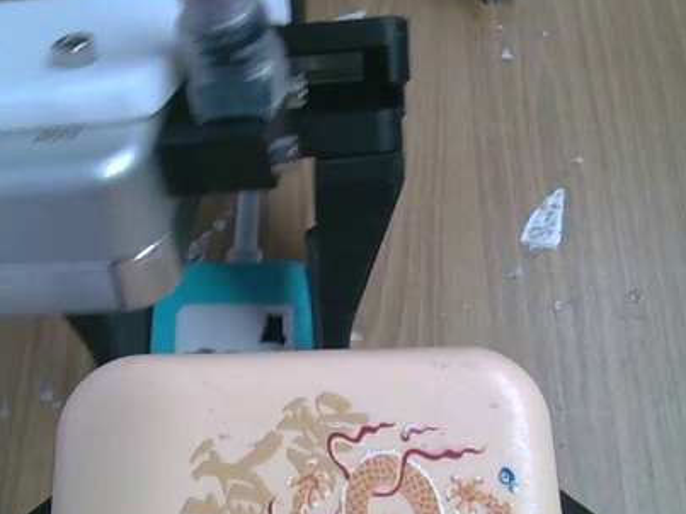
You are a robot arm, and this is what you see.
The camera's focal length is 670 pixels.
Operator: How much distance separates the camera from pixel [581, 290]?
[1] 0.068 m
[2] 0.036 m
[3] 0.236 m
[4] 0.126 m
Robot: [3] 0.236 m
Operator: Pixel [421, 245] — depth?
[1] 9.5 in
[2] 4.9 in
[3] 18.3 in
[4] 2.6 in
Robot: [1] 9.5 in
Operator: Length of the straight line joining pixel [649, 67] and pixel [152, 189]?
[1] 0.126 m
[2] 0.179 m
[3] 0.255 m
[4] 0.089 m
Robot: [3] 0.255 m
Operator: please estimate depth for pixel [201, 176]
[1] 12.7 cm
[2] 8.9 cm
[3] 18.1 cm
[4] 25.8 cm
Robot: [2] 8.9 cm
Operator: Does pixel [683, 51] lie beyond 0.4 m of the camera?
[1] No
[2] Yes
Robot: [1] No
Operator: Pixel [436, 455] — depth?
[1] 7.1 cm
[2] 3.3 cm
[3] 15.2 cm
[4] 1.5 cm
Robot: [1] 7.1 cm
